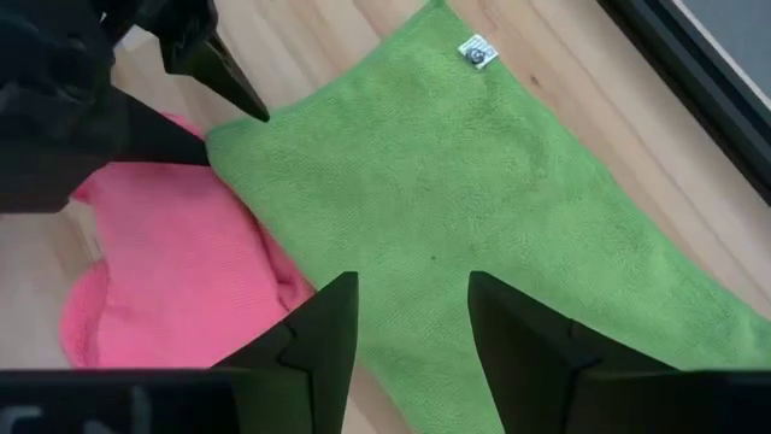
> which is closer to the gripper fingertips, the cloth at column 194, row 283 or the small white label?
the cloth
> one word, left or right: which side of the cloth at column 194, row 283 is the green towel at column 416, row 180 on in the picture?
right
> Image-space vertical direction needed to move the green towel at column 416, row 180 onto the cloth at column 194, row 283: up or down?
down
